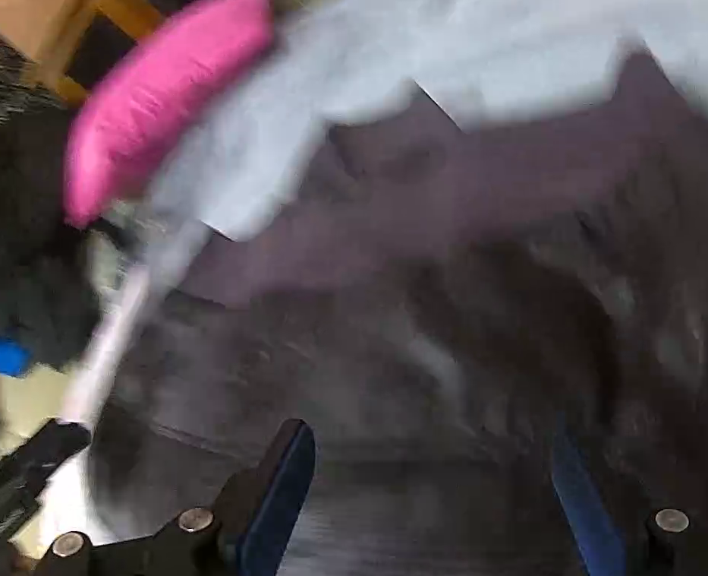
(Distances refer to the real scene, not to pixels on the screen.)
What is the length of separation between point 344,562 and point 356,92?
42.2 centimetres

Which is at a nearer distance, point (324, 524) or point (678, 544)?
point (678, 544)

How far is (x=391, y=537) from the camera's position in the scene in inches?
6.50

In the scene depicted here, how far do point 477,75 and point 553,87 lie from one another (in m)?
0.078

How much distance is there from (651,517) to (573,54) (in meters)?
0.328

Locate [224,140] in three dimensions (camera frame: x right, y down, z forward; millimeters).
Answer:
(-182, -200, 607)

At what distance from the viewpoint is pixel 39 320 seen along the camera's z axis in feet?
2.155

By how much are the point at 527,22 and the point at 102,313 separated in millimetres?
757

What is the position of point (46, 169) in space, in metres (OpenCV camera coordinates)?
(-0.553, -0.208, 0.680)

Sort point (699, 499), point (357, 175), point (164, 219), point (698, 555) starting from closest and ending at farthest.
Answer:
point (698, 555), point (699, 499), point (357, 175), point (164, 219)

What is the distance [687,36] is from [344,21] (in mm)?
406

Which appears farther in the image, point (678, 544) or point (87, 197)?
point (87, 197)

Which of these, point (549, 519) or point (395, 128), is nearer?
point (549, 519)

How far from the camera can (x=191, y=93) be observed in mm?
563

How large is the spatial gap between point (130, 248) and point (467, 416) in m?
0.732

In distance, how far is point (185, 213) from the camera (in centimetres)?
65.7

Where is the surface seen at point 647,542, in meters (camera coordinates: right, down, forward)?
(0.050, 0.045, 0.061)

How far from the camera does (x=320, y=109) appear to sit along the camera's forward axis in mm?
487

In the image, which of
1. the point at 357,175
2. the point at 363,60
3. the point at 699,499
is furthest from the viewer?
the point at 363,60

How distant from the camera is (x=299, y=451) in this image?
4.10 inches

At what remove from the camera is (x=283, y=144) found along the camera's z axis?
1.678ft

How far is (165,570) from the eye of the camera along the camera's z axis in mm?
62

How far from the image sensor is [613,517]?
6.9cm
